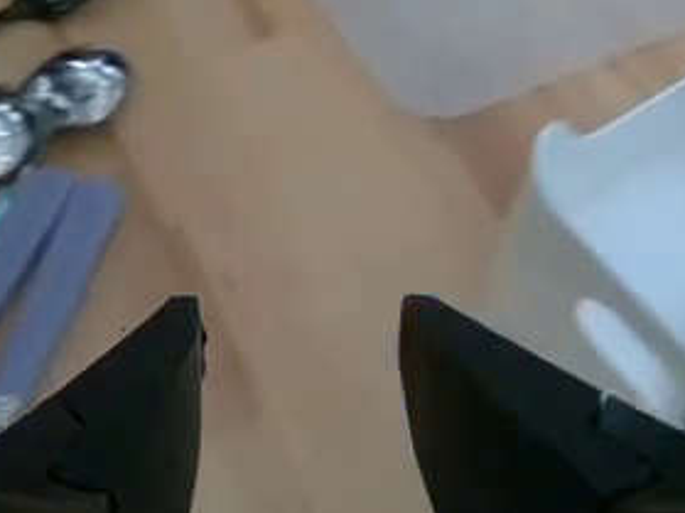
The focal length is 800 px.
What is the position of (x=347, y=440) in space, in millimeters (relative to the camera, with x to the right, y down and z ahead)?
(0, 56, 254)

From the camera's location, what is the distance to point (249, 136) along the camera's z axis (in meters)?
0.301

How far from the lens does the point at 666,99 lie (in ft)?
0.877

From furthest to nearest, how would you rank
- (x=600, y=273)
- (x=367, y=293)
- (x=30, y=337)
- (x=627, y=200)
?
(x=627, y=200), (x=367, y=293), (x=30, y=337), (x=600, y=273)

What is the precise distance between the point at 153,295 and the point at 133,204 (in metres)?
0.037

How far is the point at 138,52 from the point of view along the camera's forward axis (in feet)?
1.029

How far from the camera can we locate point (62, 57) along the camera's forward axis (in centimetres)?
29.9

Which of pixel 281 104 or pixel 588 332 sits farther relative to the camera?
pixel 281 104

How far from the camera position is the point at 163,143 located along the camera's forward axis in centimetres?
29.4

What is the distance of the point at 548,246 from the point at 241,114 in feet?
0.459

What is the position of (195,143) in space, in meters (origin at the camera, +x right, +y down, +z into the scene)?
(-0.056, -0.043, 0.296)

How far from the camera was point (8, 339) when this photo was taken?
249 mm

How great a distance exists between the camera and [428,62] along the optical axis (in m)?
0.330

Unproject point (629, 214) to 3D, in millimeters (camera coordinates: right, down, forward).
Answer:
(103, -16, 304)

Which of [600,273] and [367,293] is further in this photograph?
[367,293]

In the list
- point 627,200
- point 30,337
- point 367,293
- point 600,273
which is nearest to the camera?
point 600,273

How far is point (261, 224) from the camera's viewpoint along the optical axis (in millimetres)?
284

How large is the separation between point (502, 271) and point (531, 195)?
49mm

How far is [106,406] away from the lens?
71 millimetres

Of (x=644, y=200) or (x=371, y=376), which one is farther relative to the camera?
(x=644, y=200)

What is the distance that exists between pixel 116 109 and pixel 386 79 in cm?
10.9

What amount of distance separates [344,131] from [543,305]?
11.6cm
